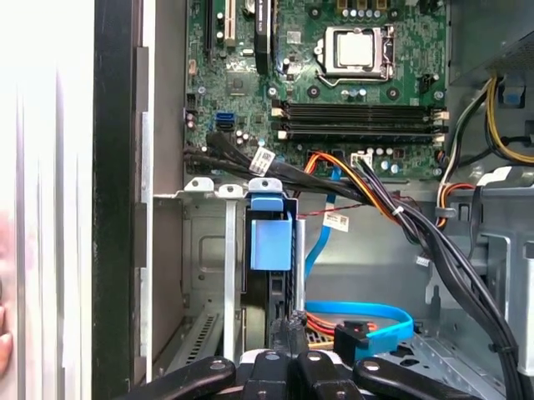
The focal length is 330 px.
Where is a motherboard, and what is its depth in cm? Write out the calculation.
Pixel: (297, 78)
Edges: (187, 89), (445, 89)
Span in pixels = 445 − 187 = 258 px
Physical span ≈ 24.3 cm
Distance from the camera = focal length × physical span ÷ span in pixels = 330 × 24.3 ÷ 258 = 31.1 cm
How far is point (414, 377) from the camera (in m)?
0.099
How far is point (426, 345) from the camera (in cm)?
27.3
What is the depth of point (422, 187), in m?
0.321
